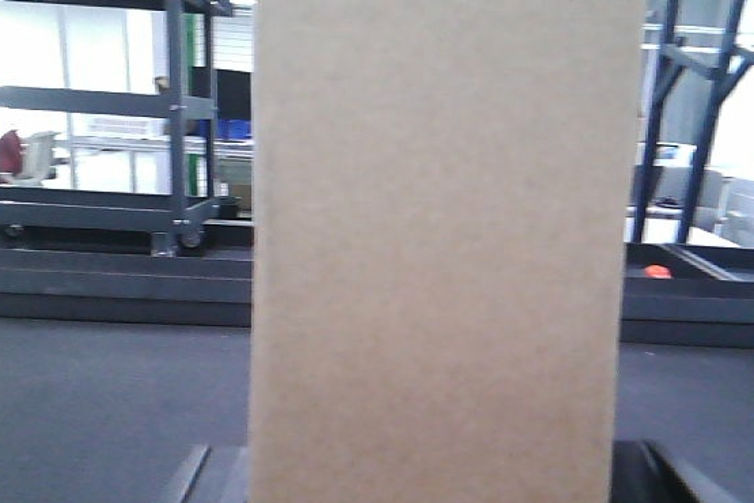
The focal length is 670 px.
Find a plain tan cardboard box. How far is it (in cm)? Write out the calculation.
Pixel: (434, 313)
Opposite edges: (253, 323), (618, 328)
Size in the image = √((618 - 253)² + (328 - 323)²) = 365 px
True size ≈ 5.0 cm
Depth = focal length · true size / size in the image = 670 · 5.0 / 365 = 9.2 cm
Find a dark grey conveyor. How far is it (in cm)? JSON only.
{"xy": [93, 409], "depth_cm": 78.5}
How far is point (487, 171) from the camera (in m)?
0.089
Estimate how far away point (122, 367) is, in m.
0.914
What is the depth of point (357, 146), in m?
0.090
